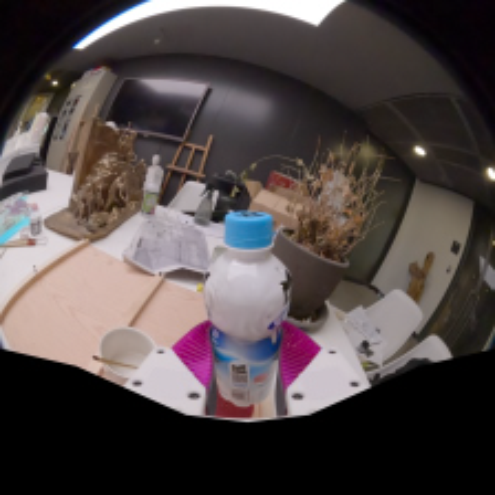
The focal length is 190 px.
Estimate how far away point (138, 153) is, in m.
2.100
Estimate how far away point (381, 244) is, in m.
3.176
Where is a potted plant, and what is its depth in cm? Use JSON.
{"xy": [336, 199], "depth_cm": 50.4}
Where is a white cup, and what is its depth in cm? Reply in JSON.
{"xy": [127, 343], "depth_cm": 21.1}
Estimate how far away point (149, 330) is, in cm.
30.2
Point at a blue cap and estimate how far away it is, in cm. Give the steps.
Position in the image: (244, 228)
Opposite edges: (226, 229), (270, 229)
Apparent size = 270 - 226 = 44 px
True size ~ 2.2 cm
Depth = focal length * true size / apparent size = 190 * 2.2 / 44 = 9.5 cm
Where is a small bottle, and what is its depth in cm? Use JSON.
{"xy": [204, 213], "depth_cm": 91.5}
